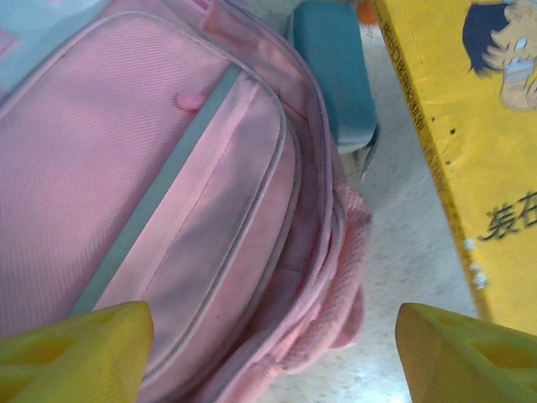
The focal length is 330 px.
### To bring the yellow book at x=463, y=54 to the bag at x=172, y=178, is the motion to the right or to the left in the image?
Left.

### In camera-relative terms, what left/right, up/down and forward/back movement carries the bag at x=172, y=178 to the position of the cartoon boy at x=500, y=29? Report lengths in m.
Right 0.166 m, up 0.070 m, back 0.027 m.

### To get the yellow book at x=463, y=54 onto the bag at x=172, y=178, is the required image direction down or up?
Down.

